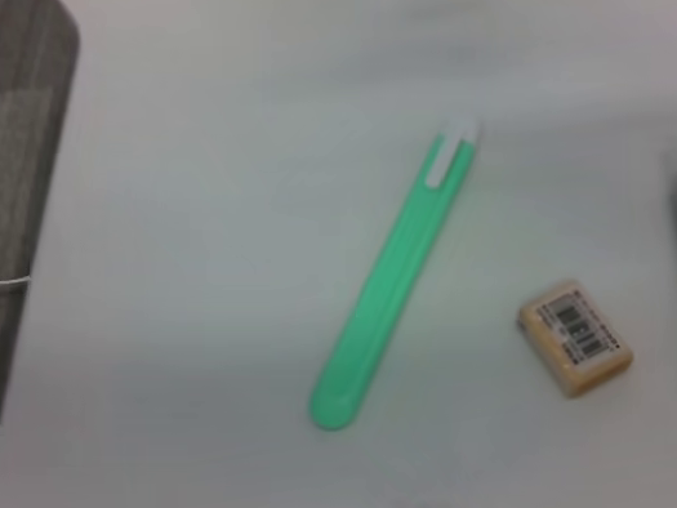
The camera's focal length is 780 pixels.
Estimate the distance that separates the spot at pixel (461, 431) and the knife @ (392, 289). Tell me briefly. -> Around 5.3 centimetres.
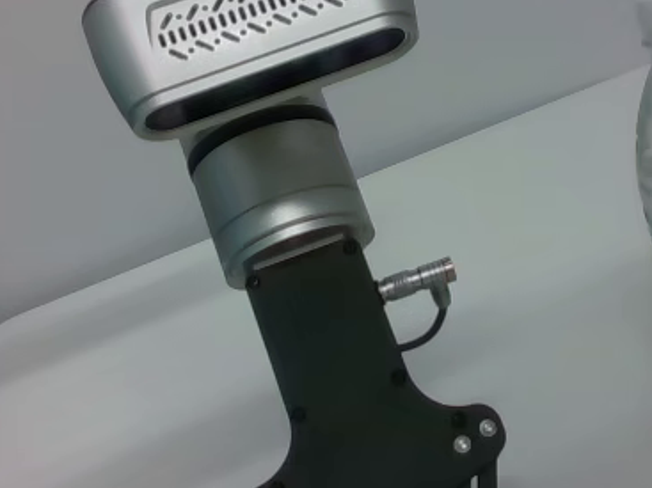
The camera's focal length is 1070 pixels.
Estimate the distance that separates the spot at pixel (77, 400) and the spot at pixel (279, 125). Tell me briefly. -> Around 36.3 centimetres.
